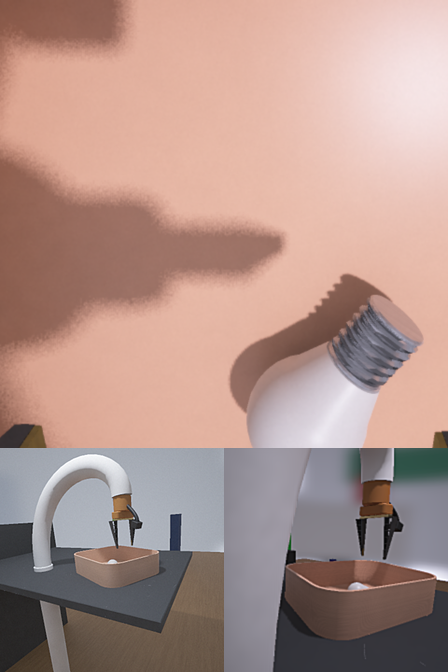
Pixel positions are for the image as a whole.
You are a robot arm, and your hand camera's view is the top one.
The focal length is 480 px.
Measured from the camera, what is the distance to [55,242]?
0.671 feet

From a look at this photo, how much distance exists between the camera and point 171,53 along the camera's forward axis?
17.4 cm

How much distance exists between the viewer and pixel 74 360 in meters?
0.223

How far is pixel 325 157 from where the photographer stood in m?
0.178

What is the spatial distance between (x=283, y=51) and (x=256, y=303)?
100 mm

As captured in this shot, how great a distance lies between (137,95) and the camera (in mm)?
180

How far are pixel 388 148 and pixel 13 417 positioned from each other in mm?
206

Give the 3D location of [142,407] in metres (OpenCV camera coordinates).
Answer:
(-0.036, 0.084, 0.228)

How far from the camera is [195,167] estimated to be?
0.186 meters

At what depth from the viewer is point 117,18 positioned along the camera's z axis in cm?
17.2

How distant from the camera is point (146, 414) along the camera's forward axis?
22.9 cm

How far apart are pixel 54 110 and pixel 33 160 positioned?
21 millimetres

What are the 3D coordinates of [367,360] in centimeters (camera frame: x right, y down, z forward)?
(5.1, 4.9, 16.6)

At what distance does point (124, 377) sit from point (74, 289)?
46 millimetres

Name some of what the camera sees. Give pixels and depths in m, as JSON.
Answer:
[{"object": "bulb", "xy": [332, 383], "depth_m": 0.169}, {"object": "bin", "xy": [286, 200], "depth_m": 0.186}]
